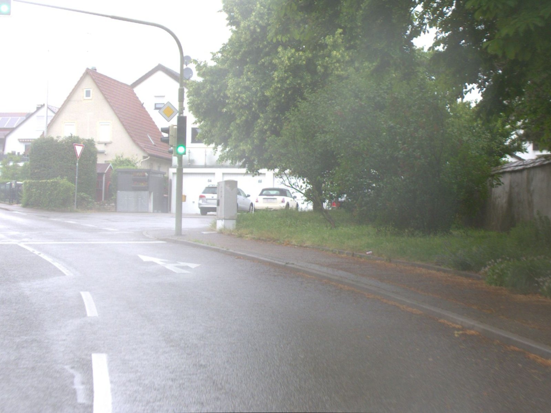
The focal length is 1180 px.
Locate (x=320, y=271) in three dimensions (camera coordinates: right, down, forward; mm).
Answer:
(732, 1050, 19117)

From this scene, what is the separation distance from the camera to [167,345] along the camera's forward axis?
1090 cm

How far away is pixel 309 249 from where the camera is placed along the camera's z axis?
24.3m

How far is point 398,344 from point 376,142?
661 inches

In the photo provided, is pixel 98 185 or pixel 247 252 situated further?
pixel 98 185

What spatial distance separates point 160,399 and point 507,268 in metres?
9.38

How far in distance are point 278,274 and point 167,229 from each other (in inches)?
599

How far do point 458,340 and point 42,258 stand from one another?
1213cm

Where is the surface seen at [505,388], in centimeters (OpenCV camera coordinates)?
(172, 135, 882)

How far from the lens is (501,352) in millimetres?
10549

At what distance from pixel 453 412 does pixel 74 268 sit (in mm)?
12437

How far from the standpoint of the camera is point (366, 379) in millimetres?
9106

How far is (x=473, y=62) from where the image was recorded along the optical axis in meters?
23.5

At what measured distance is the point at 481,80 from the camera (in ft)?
72.1

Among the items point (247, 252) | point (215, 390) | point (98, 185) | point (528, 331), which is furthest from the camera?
point (98, 185)

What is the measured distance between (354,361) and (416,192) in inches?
615

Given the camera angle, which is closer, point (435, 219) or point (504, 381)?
point (504, 381)

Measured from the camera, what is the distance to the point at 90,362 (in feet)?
32.7

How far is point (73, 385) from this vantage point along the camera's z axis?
354 inches

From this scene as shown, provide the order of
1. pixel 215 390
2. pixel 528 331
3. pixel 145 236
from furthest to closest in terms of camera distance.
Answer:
1. pixel 145 236
2. pixel 528 331
3. pixel 215 390

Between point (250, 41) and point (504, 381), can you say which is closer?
point (504, 381)

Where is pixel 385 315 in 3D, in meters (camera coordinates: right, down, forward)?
(1.24, 1.21, 13.29)

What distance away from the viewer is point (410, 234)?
80.5 feet
